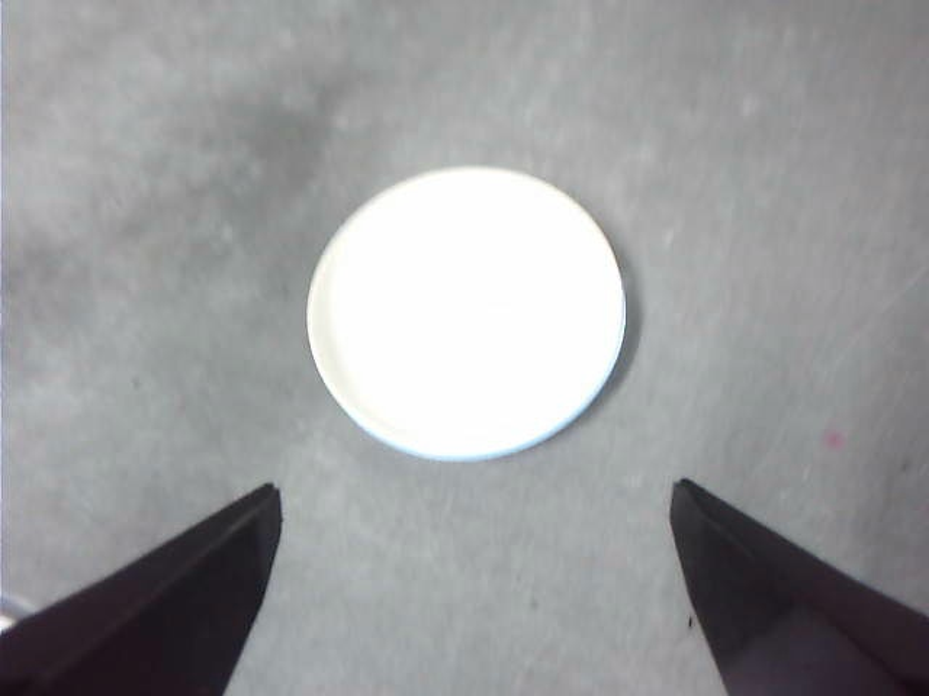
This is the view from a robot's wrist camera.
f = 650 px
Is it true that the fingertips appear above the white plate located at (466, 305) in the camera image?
No
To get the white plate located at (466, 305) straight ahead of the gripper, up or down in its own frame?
Down
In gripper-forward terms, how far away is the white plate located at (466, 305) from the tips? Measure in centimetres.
Roughly 32.4 cm
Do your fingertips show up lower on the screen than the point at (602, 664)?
No
